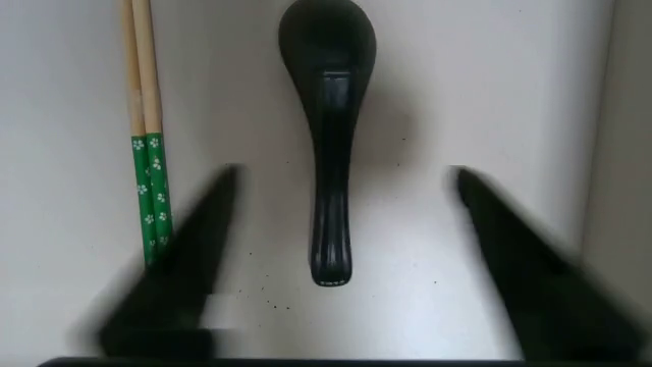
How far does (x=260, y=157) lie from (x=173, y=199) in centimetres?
5.7

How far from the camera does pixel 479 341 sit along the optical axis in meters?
0.225

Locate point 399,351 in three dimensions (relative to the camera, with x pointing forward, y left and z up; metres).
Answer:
(0.223, -0.050, -0.114)

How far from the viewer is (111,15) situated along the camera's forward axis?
181 mm

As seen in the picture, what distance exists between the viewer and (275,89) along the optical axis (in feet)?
0.635

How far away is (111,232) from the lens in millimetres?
197

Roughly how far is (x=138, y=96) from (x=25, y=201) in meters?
0.090

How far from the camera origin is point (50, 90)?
0.599 ft

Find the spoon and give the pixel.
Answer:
[328,153]

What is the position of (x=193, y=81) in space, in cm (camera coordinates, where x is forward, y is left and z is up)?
(19.0, 7.6, 5.8)

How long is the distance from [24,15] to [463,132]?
250 mm

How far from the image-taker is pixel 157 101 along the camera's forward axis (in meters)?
0.186

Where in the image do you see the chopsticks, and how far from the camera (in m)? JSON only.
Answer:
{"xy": [143, 133], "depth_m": 0.186}

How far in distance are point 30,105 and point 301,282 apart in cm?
18.5

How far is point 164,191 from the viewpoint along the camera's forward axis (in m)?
0.189

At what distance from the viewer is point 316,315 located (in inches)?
8.51
